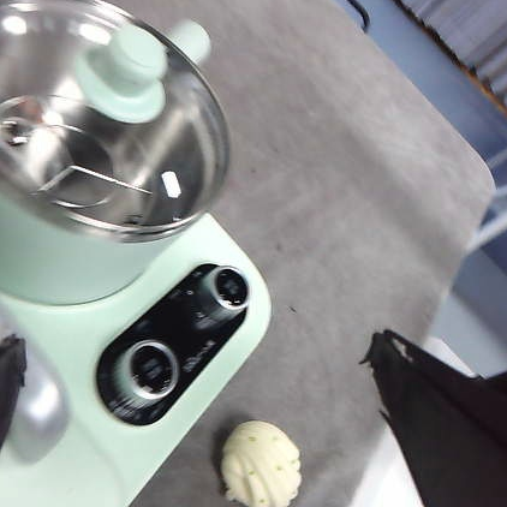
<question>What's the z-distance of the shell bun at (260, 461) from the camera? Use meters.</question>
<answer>0.355</answer>
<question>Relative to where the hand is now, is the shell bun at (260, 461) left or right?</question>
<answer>right</answer>
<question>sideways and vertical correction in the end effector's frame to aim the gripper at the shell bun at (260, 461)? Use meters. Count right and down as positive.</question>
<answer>(0.038, 0.201)</answer>
